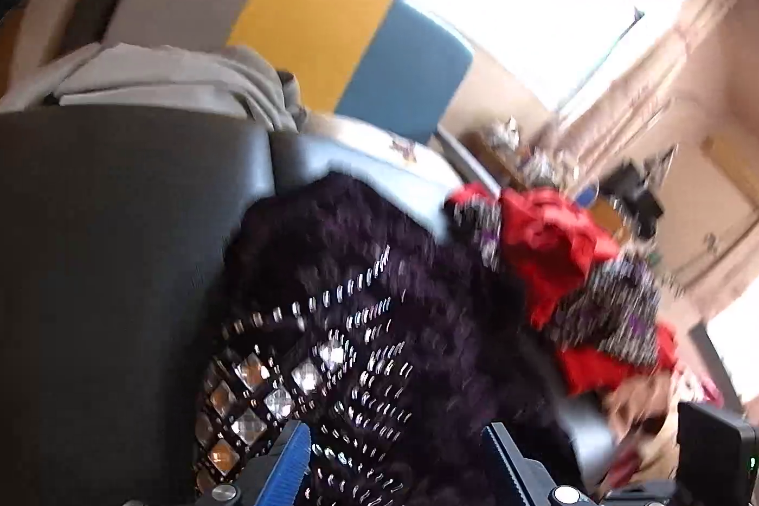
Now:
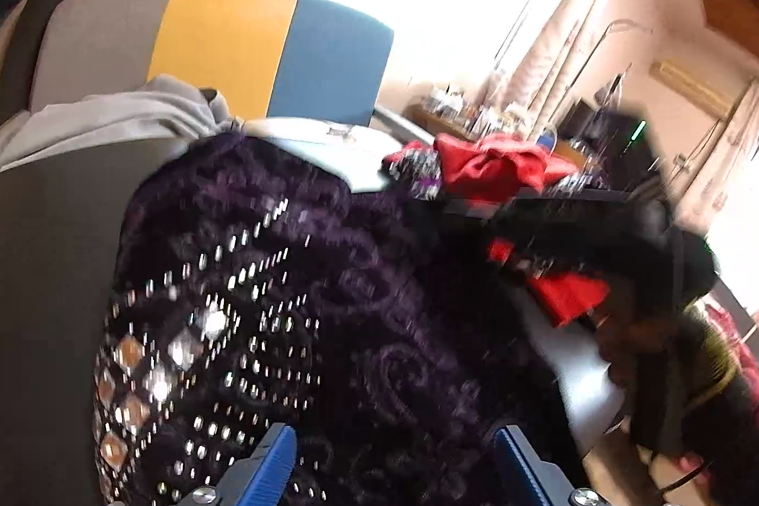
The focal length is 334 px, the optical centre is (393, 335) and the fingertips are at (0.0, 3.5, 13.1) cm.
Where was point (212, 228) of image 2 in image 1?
[334, 267]
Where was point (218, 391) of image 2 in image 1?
[328, 416]
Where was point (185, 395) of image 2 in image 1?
[300, 417]
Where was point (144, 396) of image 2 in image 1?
[262, 413]
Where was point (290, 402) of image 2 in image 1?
[385, 433]
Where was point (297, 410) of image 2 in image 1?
[389, 441]
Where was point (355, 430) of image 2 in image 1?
[425, 462]
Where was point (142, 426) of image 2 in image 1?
[258, 440]
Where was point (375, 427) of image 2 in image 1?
[436, 461]
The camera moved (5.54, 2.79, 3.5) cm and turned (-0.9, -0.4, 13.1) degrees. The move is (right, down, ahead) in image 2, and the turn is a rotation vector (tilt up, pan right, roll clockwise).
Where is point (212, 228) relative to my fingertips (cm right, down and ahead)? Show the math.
In image 1: (334, 267)
Lens distortion: too large to triangulate
Estimated depth ≈ 15.8 cm
Right of the camera ≈ -10.0 cm
Down from the camera ≈ -5.9 cm
Offset = (right, down, depth) - fingertips = (-10.0, -5.9, 15.8) - (0.0, 3.5, 13.1) = (-10.0, -9.4, 2.7) cm
If I closed now, would that point be between the fingertips? no
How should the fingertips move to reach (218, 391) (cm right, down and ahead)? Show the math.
In image 1: (328, 416)
Lens distortion: too large to triangulate
Estimated depth ≈ 13.9 cm
Right of the camera ≈ -8.2 cm
Down from the camera ≈ 2.6 cm
Offset = (right, down, depth) - fingertips = (-8.2, 2.6, 13.9) - (0.0, 3.5, 13.1) = (-8.2, -0.9, 0.8) cm
If I closed now, would that point be between the fingertips? no
